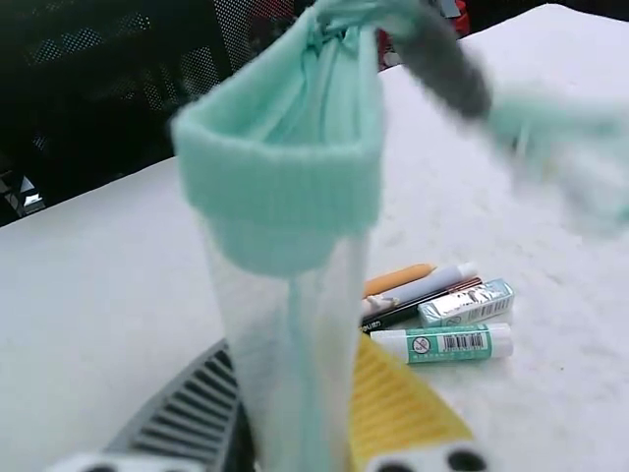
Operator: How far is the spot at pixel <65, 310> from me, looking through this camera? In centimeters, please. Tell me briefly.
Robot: The spot at pixel <65, 310> sits 34.1 cm from the camera.
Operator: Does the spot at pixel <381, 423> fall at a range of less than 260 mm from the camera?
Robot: Yes.
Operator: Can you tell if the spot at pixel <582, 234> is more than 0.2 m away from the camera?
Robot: Yes.
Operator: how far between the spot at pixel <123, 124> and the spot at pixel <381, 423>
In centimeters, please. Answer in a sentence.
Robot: In the real scene, the spot at pixel <123, 124> and the spot at pixel <381, 423> are separated by 56.6 cm, point to point.
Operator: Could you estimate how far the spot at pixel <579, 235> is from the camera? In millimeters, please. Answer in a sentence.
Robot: In camera coordinates, the spot at pixel <579, 235> has a depth of 321 mm.
